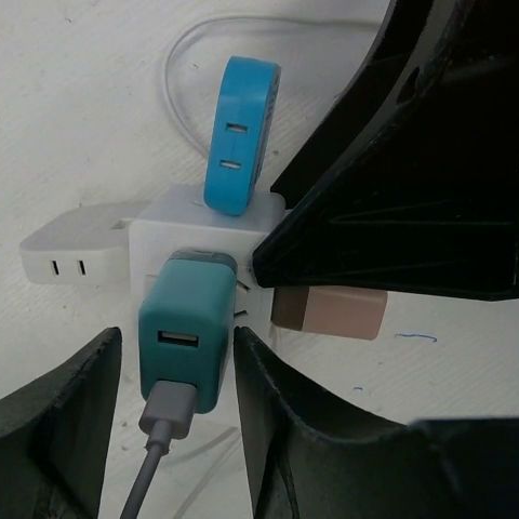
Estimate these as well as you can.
the depth move for the teal plastic USB plug at (186, 313) to reach the white plug at (78, 249), relative to the camera, is farther
In image terms, the vertical direction the blue adapter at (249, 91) must move to reach the teal plastic USB plug at (186, 313) is down.
The horizontal direction the blue adapter must move in the image to reach the white plug at (78, 249) is left.
The white plug at (78, 249) is placed, relative to the teal plastic USB plug at (186, 313), to the left in this shot.
